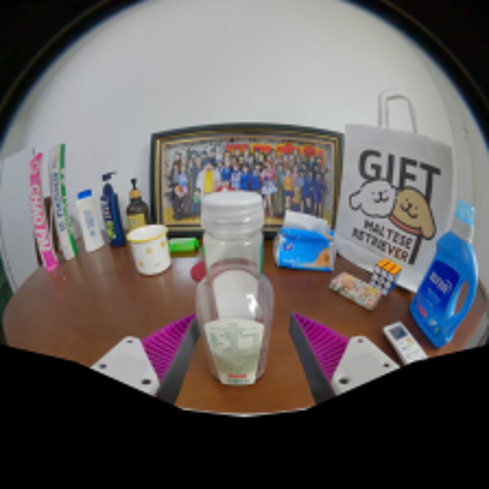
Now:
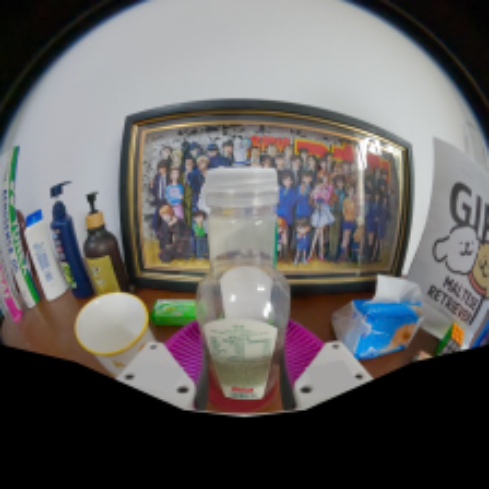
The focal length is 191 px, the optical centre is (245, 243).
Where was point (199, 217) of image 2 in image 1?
[197, 191]
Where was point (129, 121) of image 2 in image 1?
[154, 137]
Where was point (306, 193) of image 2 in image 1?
[257, 175]
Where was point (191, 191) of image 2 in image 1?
[192, 177]
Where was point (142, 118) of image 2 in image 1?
[162, 136]
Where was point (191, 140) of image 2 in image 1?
[191, 149]
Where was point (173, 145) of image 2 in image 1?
[181, 151]
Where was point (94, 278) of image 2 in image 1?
[131, 228]
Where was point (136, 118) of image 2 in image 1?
[158, 136]
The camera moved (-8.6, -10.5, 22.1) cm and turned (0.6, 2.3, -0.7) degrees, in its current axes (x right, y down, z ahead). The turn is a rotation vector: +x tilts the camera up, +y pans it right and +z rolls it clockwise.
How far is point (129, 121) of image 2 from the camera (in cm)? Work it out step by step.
Same point in image 1: (154, 137)
Lens distortion: too large to triangulate
Depth by eye ≈ 24.4 cm
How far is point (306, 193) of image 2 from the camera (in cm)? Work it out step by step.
Same point in image 1: (257, 175)
Lens distortion: small
Without the rotation = (257, 175) rotated by (-0.6, -2.3, 0.7) degrees = (250, 177)
Shift in x = 250 - 306 = -56 px
Pixels from centre = 250 - 245 = 5 px
Depth = (focal length * move right - pixels from centre * move ahead) / shift = (191 * (-8.6) - 5 * 22.1) / (-56) = (-1642.6 - 110.5) / (-56) = -1753.1 / (-56) = 31.3 cm
